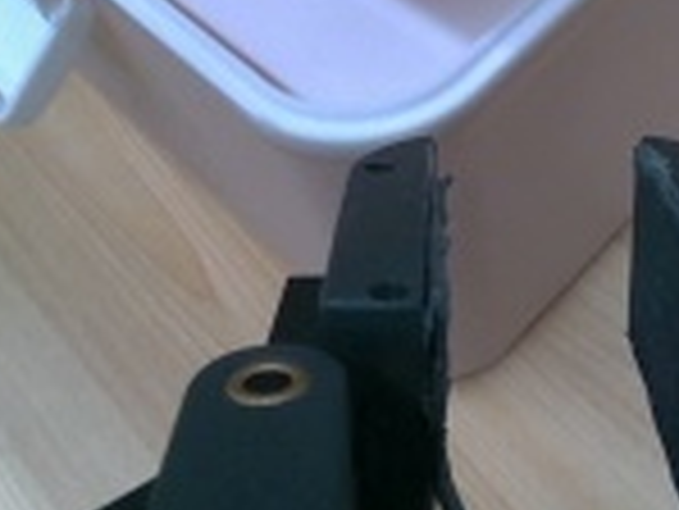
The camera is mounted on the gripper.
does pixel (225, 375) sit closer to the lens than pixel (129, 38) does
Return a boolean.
True
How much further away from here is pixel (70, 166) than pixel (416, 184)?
0.233 m
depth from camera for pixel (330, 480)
0.062 m
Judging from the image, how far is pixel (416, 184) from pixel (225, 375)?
0.032 m
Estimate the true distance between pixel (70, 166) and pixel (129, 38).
0.139 m
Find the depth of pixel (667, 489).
0.245 m
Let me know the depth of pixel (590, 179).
0.227 m
